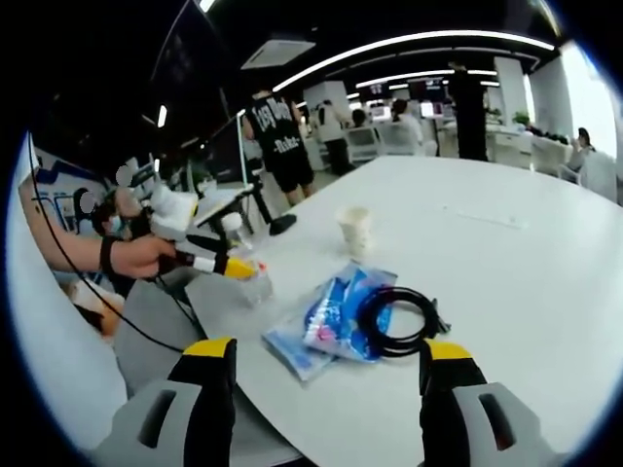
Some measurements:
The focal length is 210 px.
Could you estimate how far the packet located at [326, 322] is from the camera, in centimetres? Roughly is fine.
28 cm
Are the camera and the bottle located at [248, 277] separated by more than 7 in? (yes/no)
Yes
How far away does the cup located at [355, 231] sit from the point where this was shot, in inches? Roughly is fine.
15 in
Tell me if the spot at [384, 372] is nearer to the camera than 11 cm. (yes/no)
No
